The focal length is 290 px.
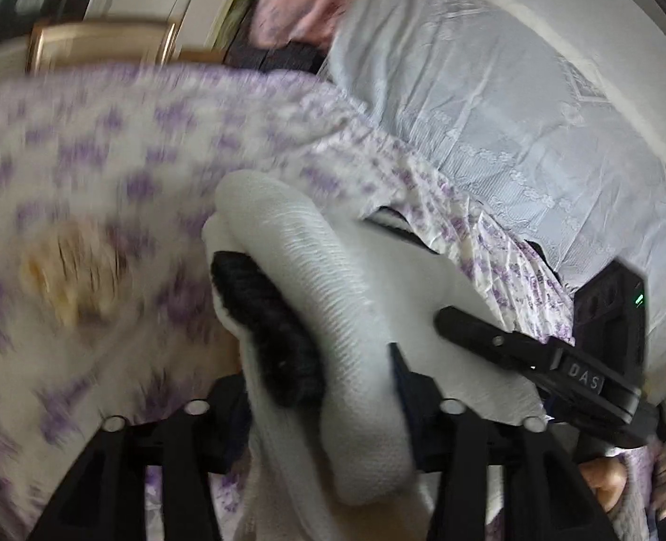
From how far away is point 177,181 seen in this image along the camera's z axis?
0.237m

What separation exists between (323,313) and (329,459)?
42mm

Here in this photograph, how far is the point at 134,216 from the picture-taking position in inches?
7.17

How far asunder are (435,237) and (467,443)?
1.382ft

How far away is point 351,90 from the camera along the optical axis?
0.821 metres

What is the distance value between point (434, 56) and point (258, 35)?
80.4 centimetres

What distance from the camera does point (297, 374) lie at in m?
0.071

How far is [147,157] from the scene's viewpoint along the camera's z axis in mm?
235

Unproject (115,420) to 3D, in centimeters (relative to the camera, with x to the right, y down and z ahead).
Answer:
(-6.3, 4.3, 5.8)

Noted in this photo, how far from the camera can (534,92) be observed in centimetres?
55.0

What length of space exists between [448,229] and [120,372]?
0.515 meters

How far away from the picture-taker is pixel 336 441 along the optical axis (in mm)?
67

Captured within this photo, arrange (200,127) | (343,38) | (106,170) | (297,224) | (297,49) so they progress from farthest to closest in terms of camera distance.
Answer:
(297,49), (343,38), (200,127), (106,170), (297,224)

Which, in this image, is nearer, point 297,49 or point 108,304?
point 108,304

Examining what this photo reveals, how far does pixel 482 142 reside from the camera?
0.699m

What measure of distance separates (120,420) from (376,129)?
0.870 m

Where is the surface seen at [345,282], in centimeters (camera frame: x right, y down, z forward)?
(0.4, 0.4, 9.1)

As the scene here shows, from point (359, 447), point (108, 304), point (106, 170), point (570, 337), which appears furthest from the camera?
point (570, 337)

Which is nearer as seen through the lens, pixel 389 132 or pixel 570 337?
pixel 570 337

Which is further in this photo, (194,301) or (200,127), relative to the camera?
(200,127)

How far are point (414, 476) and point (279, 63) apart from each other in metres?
1.343

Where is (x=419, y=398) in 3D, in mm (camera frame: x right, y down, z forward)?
(26, 37, 77)

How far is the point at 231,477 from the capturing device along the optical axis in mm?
109
